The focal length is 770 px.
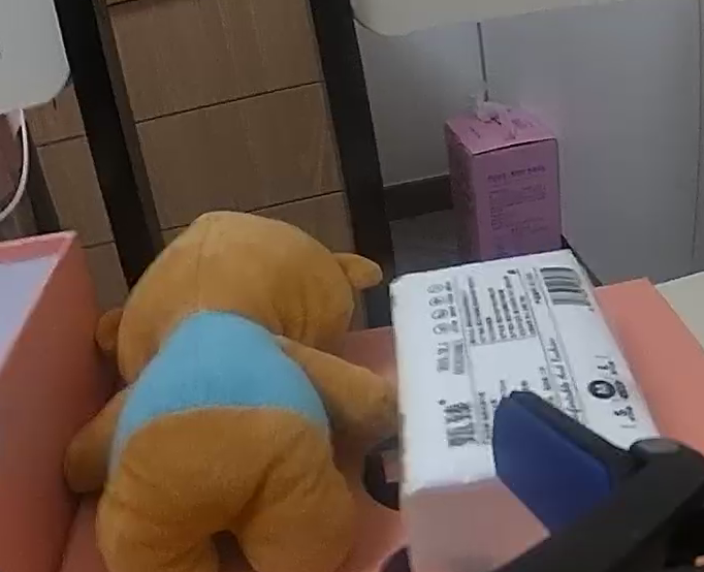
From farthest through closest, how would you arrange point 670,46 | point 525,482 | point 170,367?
point 670,46 → point 170,367 → point 525,482

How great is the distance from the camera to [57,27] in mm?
379

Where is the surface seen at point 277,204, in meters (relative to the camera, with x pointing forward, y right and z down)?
(0.948, -0.092, -0.100)

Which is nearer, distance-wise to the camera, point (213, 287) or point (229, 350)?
point (229, 350)

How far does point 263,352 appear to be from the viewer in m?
0.29

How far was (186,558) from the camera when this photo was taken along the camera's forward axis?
0.858 ft

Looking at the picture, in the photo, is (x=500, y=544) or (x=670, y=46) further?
(x=670, y=46)

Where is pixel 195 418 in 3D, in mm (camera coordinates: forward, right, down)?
(255, -52, 45)

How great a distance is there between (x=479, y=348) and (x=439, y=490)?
6.5cm

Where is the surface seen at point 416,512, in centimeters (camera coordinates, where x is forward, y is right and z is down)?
(24.5, 2.2, 7.4)

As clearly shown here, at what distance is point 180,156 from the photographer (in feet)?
2.92

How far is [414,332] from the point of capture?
1.004 feet

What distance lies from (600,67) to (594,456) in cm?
87.0

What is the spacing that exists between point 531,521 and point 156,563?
0.428 feet

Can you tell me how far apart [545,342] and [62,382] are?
21.3 centimetres

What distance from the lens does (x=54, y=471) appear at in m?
0.31

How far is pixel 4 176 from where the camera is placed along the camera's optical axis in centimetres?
94.8

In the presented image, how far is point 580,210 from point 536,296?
31.46 inches

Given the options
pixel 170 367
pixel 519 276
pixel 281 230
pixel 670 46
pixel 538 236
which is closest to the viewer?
pixel 170 367

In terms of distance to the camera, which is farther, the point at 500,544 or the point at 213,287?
the point at 213,287

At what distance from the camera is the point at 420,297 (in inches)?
12.90

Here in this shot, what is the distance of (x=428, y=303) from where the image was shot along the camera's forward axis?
32.2cm

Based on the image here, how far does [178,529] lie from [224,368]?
0.06 meters
